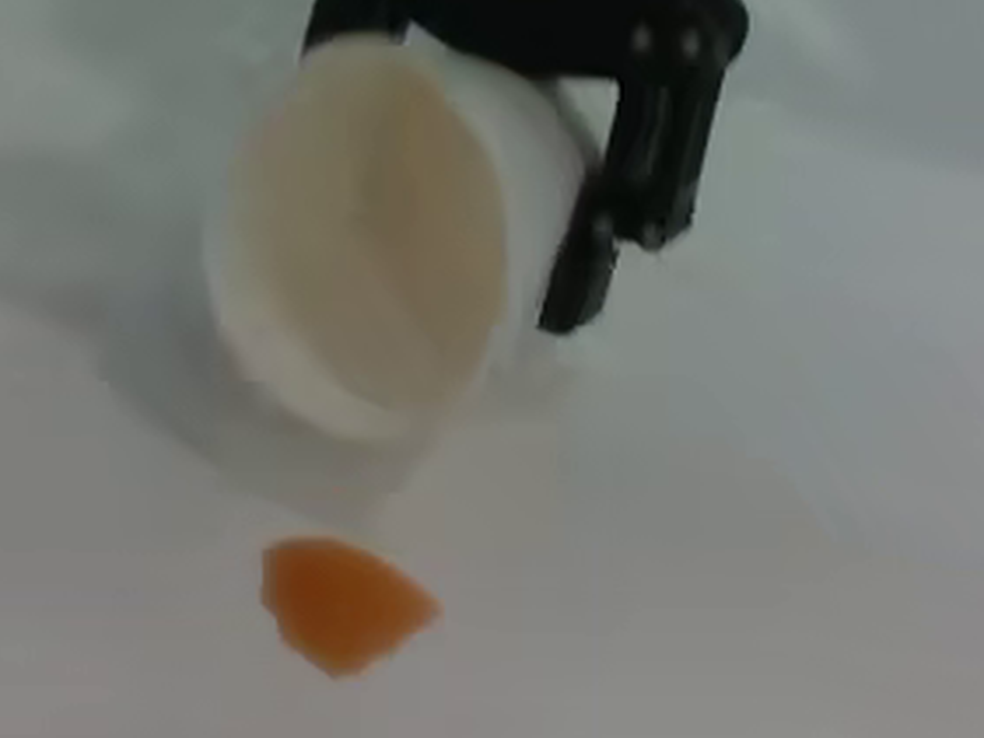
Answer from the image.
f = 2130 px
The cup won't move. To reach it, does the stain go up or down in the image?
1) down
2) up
2

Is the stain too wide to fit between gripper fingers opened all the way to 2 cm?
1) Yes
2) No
1

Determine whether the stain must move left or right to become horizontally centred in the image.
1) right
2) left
1

